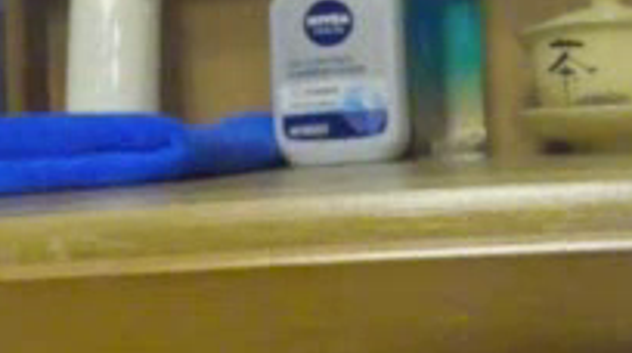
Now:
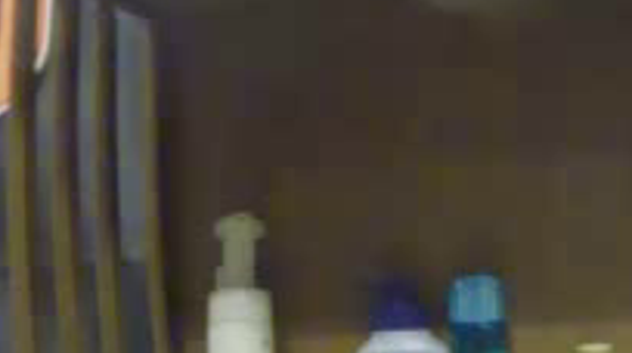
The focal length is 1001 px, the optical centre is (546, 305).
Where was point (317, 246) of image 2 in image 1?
out of view
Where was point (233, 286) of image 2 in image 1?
out of view
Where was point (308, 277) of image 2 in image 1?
out of view
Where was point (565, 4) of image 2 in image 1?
out of view
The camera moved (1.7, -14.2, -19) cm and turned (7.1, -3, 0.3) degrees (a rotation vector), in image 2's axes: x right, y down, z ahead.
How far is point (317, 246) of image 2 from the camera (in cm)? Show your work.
Match in image 1: out of view, so can't triangulate
Depth ≈ 68.7 cm
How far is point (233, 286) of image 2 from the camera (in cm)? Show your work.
Match in image 1: out of view, so can't triangulate
Depth ≈ 65.4 cm
